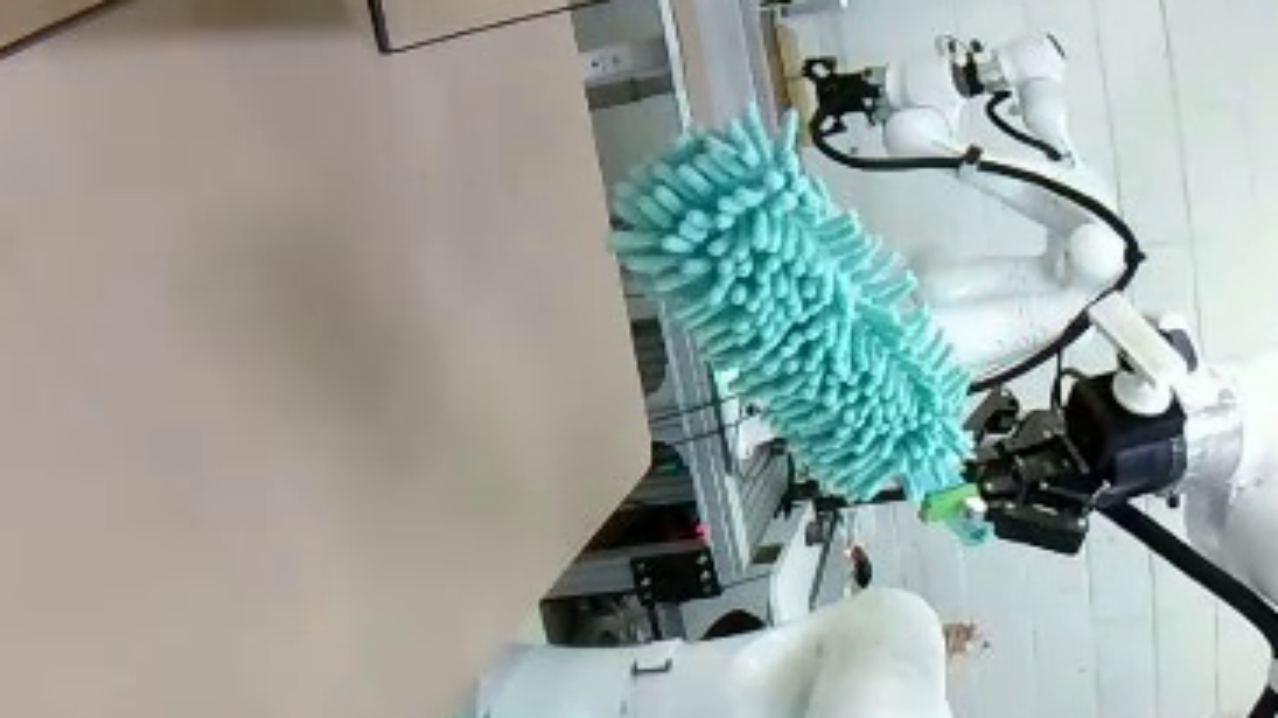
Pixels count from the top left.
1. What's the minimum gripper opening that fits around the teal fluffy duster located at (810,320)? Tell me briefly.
roughly 107 mm
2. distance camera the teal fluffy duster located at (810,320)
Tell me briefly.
Roughly 609 mm from the viewpoint.
